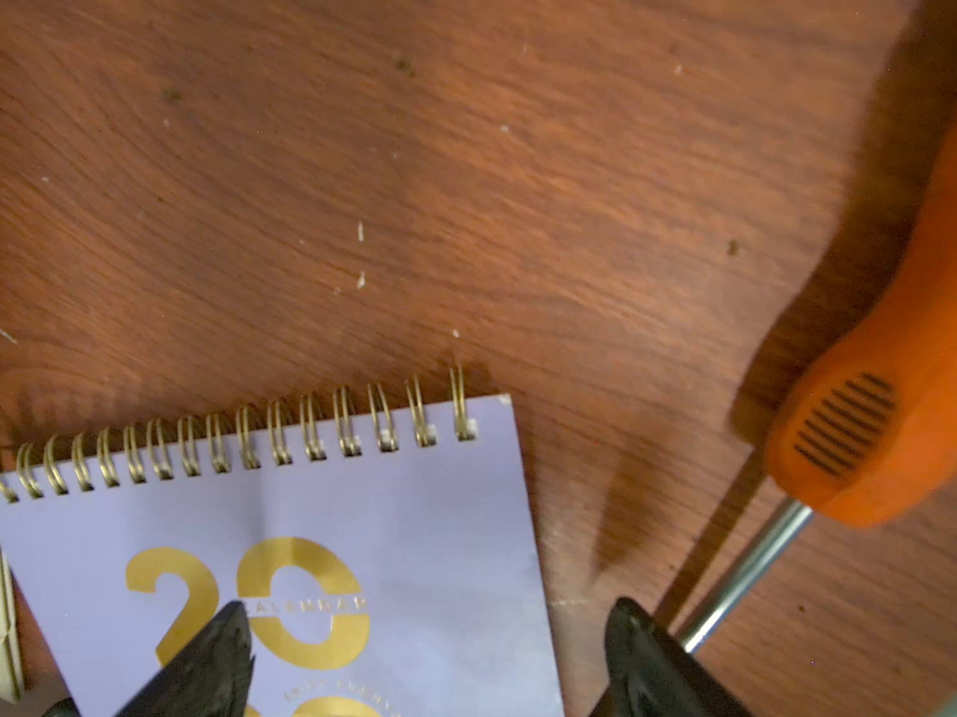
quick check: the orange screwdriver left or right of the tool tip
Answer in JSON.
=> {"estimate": "right"}
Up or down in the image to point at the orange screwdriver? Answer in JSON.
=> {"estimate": "up"}
